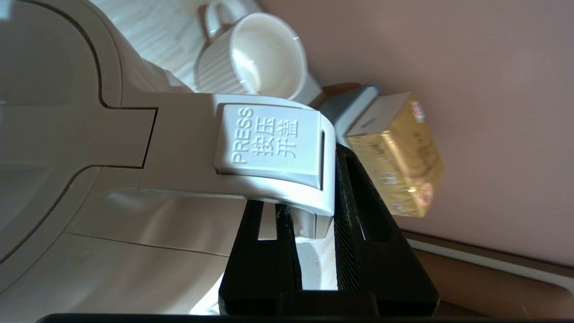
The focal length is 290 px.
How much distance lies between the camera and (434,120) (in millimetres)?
404

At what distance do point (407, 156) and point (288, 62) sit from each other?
0.174 metres

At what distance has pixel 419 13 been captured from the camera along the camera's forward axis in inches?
11.59

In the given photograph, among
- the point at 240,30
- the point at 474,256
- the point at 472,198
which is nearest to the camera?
the point at 240,30

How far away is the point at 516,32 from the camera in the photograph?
26.1cm

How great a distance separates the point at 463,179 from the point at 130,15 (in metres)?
0.514

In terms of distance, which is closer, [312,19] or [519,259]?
[312,19]

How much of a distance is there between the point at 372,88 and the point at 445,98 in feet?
0.303

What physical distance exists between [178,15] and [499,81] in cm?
35.1

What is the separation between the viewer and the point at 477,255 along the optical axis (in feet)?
2.112

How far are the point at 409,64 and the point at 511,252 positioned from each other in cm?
49.2

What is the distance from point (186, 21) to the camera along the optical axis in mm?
312

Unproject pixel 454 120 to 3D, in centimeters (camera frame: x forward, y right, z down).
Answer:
(38.4, 22.3, -5.6)

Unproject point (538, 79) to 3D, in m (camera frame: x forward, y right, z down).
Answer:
(0.285, 0.250, -0.083)

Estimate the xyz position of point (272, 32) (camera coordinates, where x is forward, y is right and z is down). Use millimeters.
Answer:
(295, -16, -133)

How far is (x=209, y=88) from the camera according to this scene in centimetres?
30.9

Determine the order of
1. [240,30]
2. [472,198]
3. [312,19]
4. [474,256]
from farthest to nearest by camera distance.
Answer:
[474,256] → [472,198] → [312,19] → [240,30]

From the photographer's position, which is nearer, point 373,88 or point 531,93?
point 531,93

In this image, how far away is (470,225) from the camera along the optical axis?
1.907 feet

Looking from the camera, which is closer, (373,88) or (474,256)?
(373,88)

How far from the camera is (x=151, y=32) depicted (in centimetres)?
29.1

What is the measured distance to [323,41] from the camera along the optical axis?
1.282 feet

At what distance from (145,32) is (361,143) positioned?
0.853 feet
